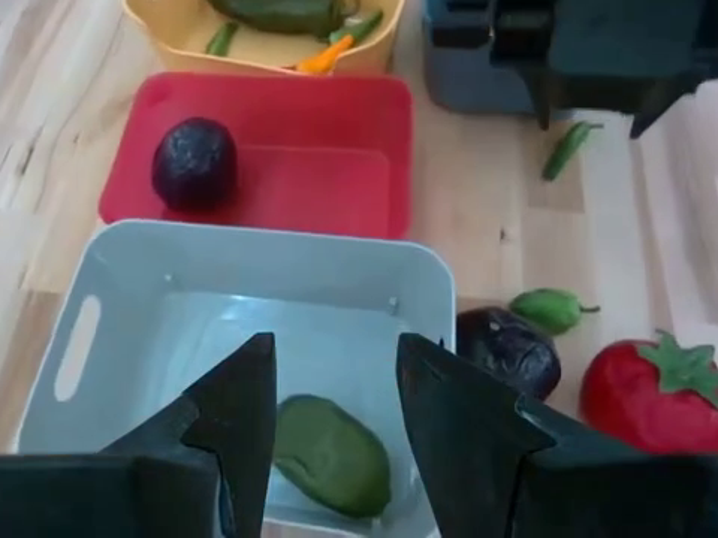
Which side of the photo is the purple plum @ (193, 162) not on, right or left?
Right
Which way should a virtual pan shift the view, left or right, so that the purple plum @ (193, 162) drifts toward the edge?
Right
